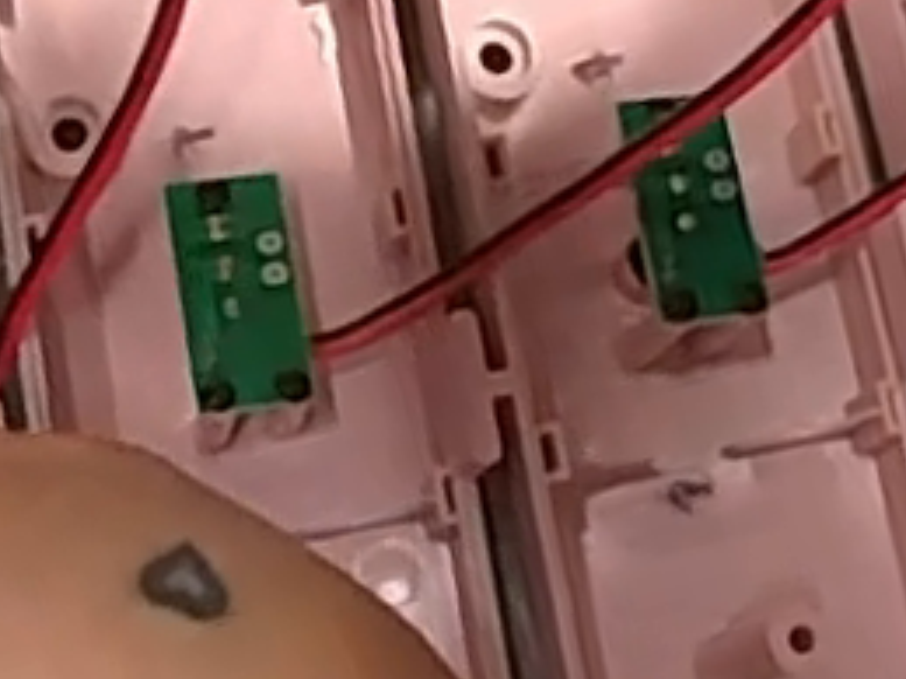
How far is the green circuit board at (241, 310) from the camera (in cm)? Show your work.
Opposite edges: (224, 177), (261, 415)
Real size ≈ 2.9 cm
Apparent size = √((261 − 224)² + (415 − 177)²) = 241 px
Focal length ≈ 2000 px
Depth = focal length × real size / apparent size = 2000 × 2.9 / 241 = 24.1 cm
